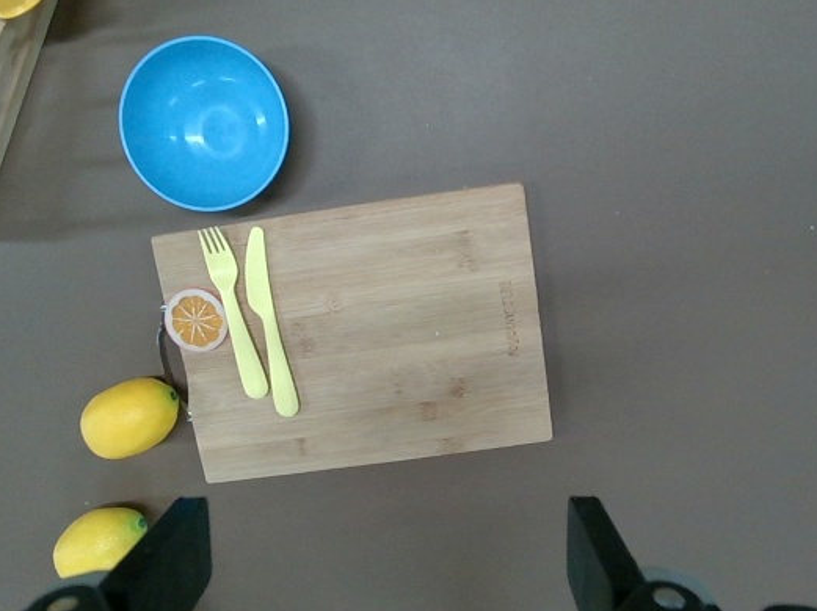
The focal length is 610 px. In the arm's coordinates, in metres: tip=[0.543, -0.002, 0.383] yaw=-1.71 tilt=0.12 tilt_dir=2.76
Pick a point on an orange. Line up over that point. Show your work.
Orange: at (195, 314)
Spot straight below the gripper: (429, 263)
Offset right in the image ≈ -0.209 m
Offset up in the image ≈ -0.040 m
Image right, in the arm's axes = (cos(yaw), sin(yaw)) = (cos(-1.71), sin(-1.71)) = (-0.139, -0.990)
Image up, in the arm's axes = (-sin(yaw), cos(yaw)) = (0.990, -0.139)
Move = offset right * image right + offset up * image up = -0.209 * (-0.139, -0.990) + (-0.040) * (0.990, -0.139) = (-0.011, 0.212) m
New position = tip + move = (0.543, -0.002) + (-0.011, 0.212) = (0.532, 0.210) m
Distance to move = sqrt((-0.011)^2 + 0.212^2) = 0.212 m
Already lined up (within 0.02 m)? 0.212 >= 0.02, so no
